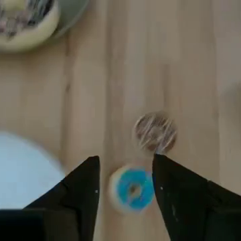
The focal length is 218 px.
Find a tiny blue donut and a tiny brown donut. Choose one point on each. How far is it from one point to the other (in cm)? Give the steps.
Tiny blue donut: pixel (132, 189), depth: about 24.3 cm
Tiny brown donut: pixel (154, 131), depth: about 26.2 cm
Offset across the image: about 7.0 cm
Depth offset = 26.2 - 24.3 = 1.9 cm
Distance = sqrt(offset across the image^2 + depth offset^2) = sqrt(7.0^2 + 1.9^2) = 7.3 cm
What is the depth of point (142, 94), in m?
0.271
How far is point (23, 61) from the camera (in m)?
0.257
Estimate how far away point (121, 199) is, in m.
0.239
